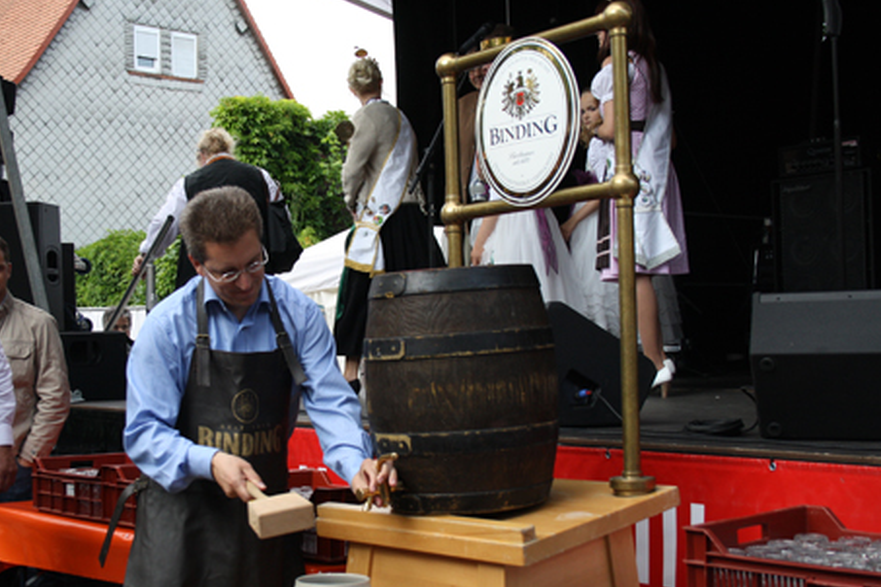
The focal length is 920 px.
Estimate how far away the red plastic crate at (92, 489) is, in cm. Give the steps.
Opposite edges: (31, 474), (139, 474)
Physical span ≈ 36.1 cm
Span in the image = 139 - 31 = 108 px
Depth = focal length * physical span / span in the image = 920 * 36.1 / 108 = 307.5 cm
